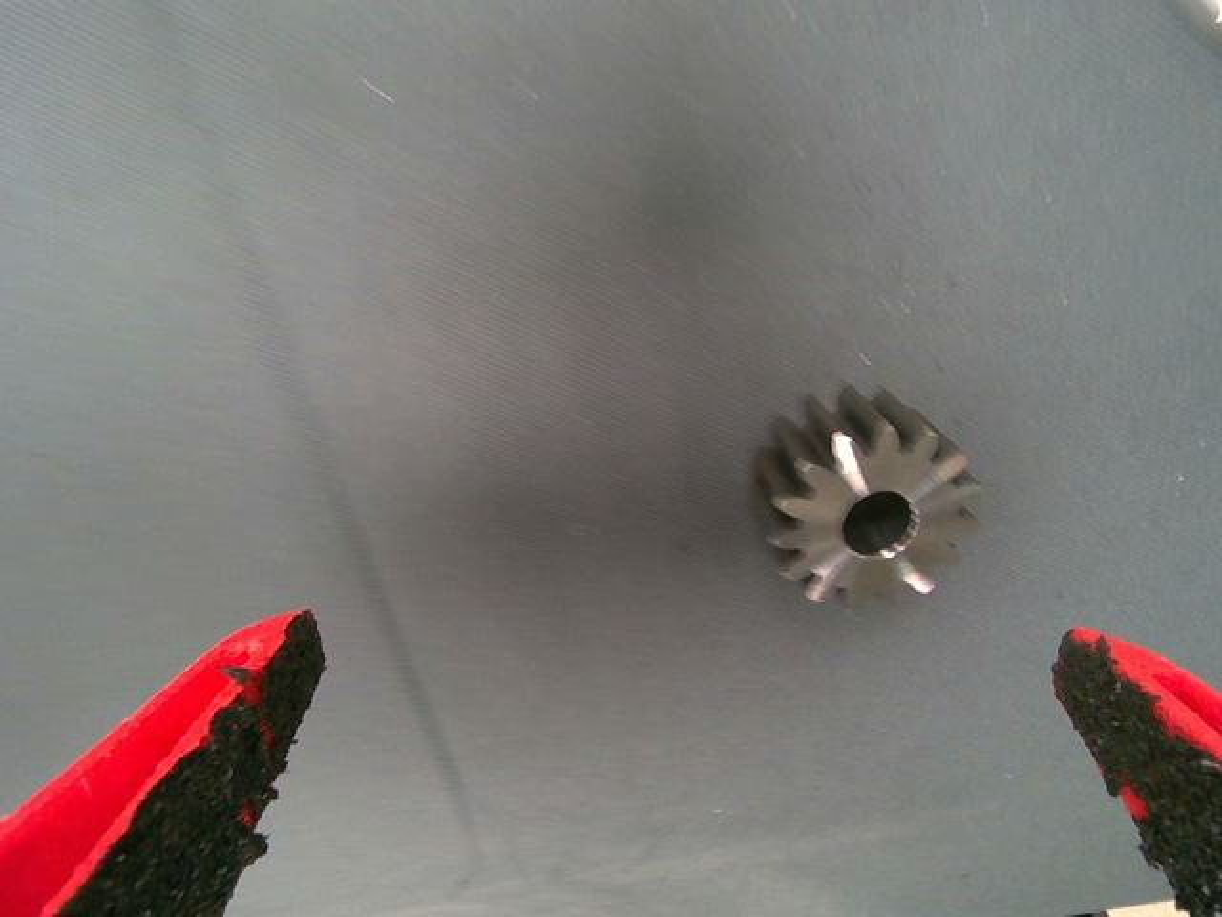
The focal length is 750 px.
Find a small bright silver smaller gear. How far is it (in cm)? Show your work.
Pixel: (867, 486)
Endpoints: (768, 499), (976, 484)
Apparent size = sqrt((976 - 768)^2 + (499 - 484)^2) = 209 px
Real size: about 4.2 cm
Depth = focal length * real size / apparent size = 750 * 4.2 / 209 = 15.1 cm
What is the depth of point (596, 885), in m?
0.23
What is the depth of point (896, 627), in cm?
19.8
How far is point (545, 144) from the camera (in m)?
0.14
